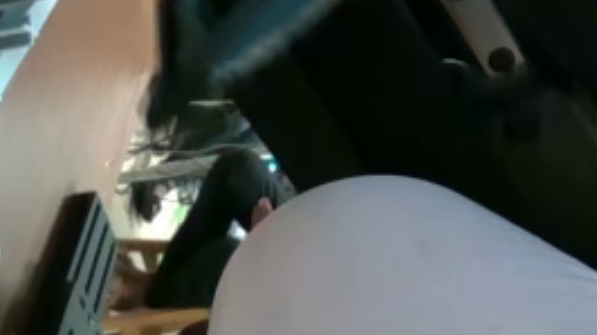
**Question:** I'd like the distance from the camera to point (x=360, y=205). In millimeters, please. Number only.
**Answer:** 121

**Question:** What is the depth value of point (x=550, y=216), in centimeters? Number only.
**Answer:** 17

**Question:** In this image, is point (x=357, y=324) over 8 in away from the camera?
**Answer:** Nope

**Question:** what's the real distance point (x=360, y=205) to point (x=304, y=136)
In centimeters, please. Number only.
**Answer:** 6

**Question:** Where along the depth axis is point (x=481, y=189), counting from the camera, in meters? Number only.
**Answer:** 0.17

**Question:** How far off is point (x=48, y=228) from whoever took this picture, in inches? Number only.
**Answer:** 20

